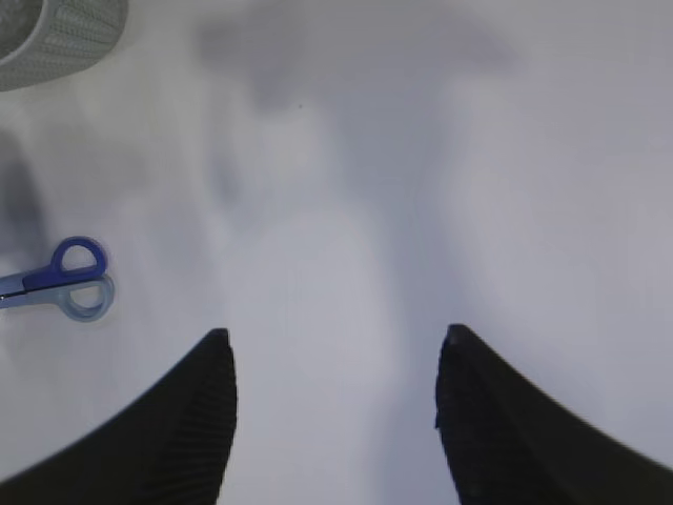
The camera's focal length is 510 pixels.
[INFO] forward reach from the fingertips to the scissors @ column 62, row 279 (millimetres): 186
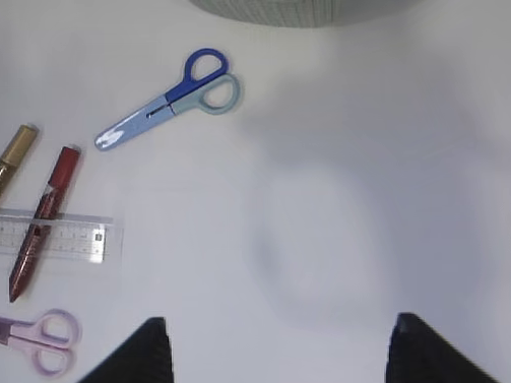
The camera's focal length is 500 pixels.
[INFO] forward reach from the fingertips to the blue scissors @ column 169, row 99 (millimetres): 296
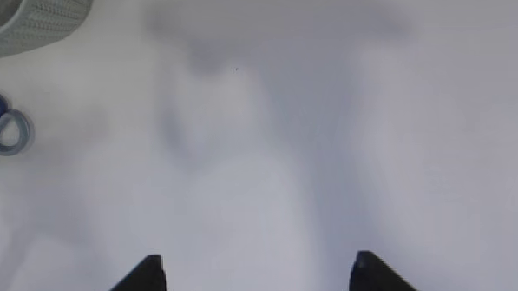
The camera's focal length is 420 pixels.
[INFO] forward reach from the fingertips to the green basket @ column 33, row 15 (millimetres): 149
